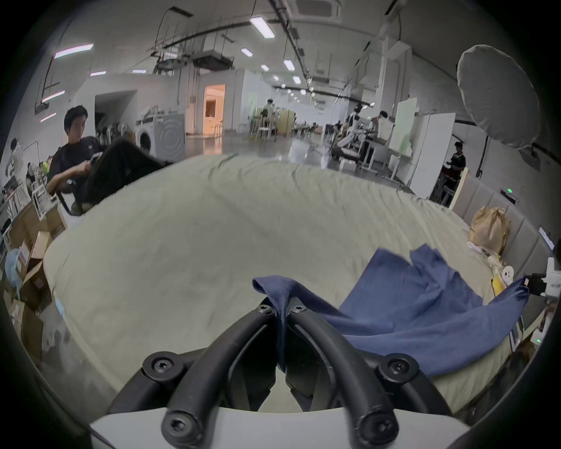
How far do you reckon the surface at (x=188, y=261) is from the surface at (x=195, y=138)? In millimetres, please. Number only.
6491
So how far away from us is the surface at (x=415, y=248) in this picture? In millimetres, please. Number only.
401
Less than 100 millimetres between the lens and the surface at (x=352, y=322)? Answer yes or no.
no
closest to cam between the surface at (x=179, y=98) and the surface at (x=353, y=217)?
surface at (x=353, y=217)
